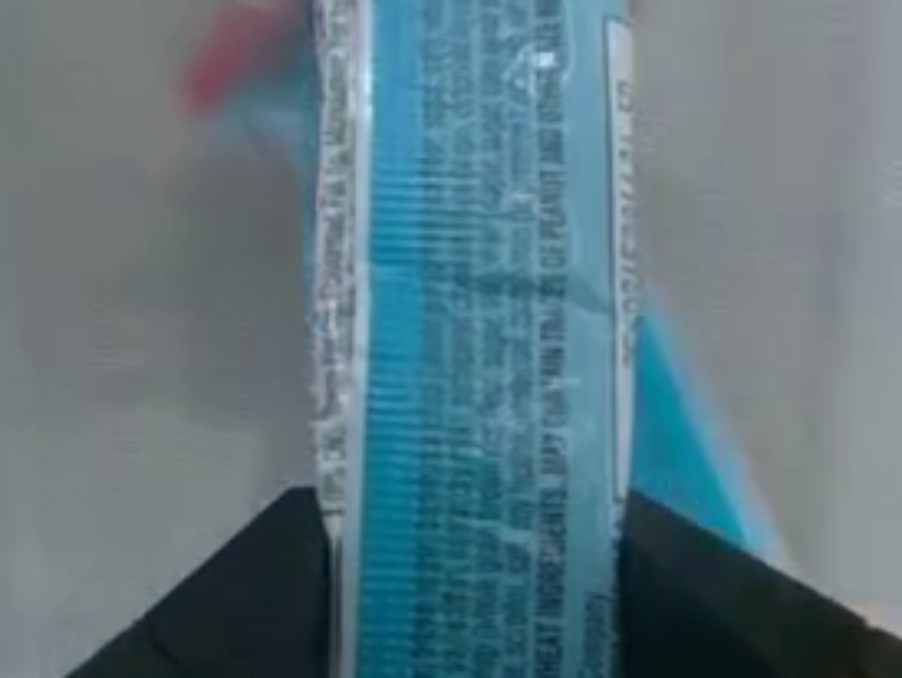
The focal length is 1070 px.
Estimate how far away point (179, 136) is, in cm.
14.1
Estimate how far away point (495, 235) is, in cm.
9.6
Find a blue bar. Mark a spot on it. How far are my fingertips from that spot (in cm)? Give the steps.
Where the fingertips would meet: pixel (454, 563), depth ≈ 10.9 cm
Blue bar: pixel (475, 416), depth ≈ 9.3 cm
Forward = object depth - fingertip depth = 9.3 - 10.9 = -1.6 cm
Right of the fingertips ≈ 0.0 cm
Down from the fingertips ≈ -1.5 cm
Total distance = sqrt(forward^2 + right^2 + down^2) = sqrt((-1.6)^2 + 0.0^2 + (-1.5)^2) = 2.2 cm
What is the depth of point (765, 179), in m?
0.15
